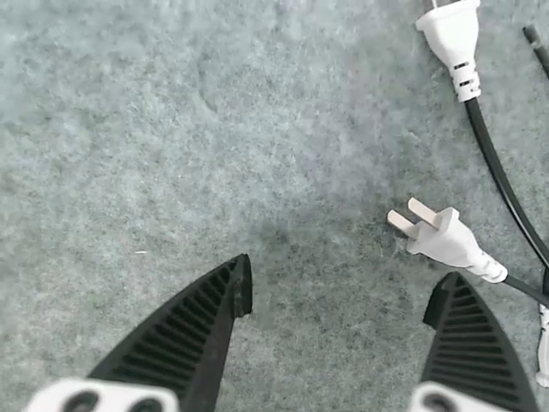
<question>So how far away from us is the white two-prong plug located at <442, 236> in this picture? Answer in a sentence.</question>
<answer>Judging by eye, the white two-prong plug located at <442, 236> is 15.3 centimeters from the camera.</answer>
<question>So how far away from us is the point at <191, 171> in this picture? Answer in a sentence.</question>
<answer>Judging by eye, the point at <191, 171> is 15.6 centimeters from the camera.</answer>
<question>So how far away from us is the point at <286, 326> in this picture? Answer in a sentence.</question>
<answer>Judging by eye, the point at <286, 326> is 16.4 centimeters from the camera.</answer>
<question>So how far away from us is the point at <458, 188> in this picture? Answer in a sentence.</question>
<answer>Judging by eye, the point at <458, 188> is 17.6 centimeters from the camera.</answer>
<question>So how far away from us is the point at <301, 353> in this picture? Answer in a sentence.</question>
<answer>Judging by eye, the point at <301, 353> is 16.5 centimeters from the camera.</answer>
<question>So how far away from us is the point at <394, 350> in this picture? Answer in a sentence.</question>
<answer>Judging by eye, the point at <394, 350> is 17.3 centimeters from the camera.</answer>
<question>What's the range from the camera to the point at <322, 227>? Answer in a sentence.</question>
<answer>The photo places the point at <322, 227> at a depth of 16.5 centimeters.</answer>
